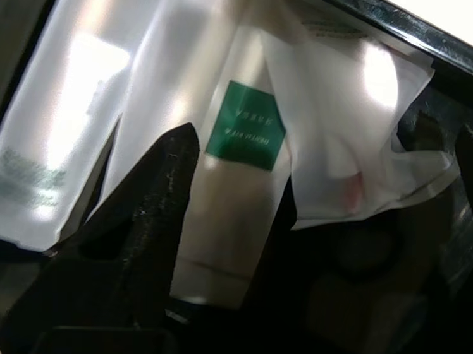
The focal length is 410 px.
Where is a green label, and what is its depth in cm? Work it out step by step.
Location: (246, 125)
Edge pixels: (237, 162), (263, 92)
Size in the image = √((263 − 237)² + (162 − 92)²) = 75 px
Actual size ≈ 2.7 cm
Distance from the camera = focal length × actual size ÷ size in the image = 410 × 2.7 ÷ 75 = 14.8 cm
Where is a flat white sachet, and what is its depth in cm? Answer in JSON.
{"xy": [49, 117], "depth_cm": 15.1}
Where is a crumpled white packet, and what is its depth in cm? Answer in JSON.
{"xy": [345, 112], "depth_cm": 14.0}
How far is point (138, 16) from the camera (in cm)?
15.5
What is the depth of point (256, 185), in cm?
15.5
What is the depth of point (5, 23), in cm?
14.3
